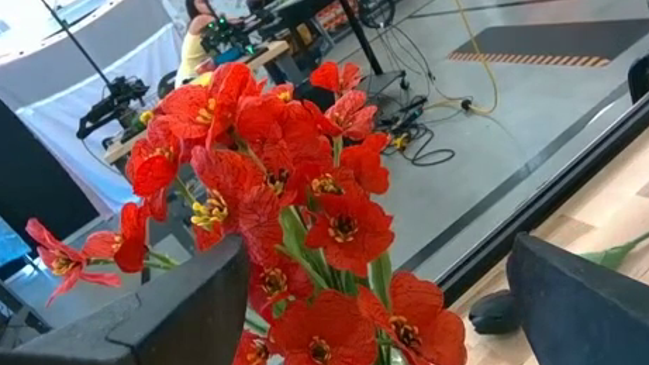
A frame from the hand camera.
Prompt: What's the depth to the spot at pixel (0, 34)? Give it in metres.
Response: The spot at pixel (0, 34) sits about 3.68 m away.

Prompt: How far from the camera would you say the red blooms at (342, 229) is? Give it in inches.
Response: 6 in or so.

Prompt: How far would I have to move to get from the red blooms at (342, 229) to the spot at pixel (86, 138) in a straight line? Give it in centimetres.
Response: They're about 311 cm apart.

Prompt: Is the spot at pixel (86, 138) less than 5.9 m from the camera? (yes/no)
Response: yes

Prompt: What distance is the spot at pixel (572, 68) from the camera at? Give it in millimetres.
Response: The camera is 2397 mm from the spot at pixel (572, 68).

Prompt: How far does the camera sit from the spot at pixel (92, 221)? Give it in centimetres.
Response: Looks like 404 cm.

